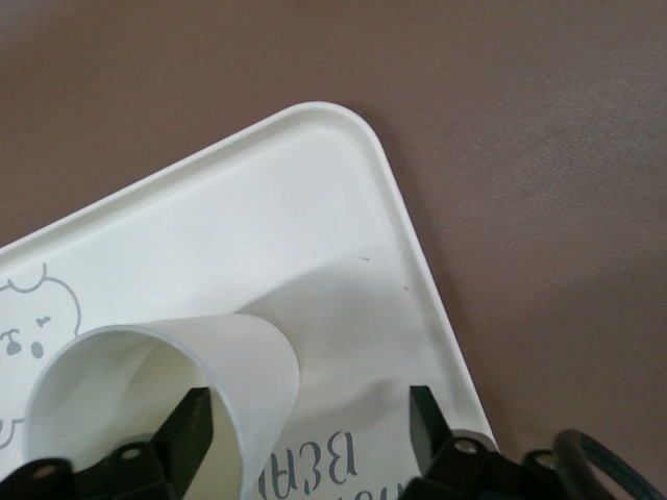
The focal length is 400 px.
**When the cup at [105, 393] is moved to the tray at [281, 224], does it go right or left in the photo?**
right

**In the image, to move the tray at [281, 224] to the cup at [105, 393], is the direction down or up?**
down

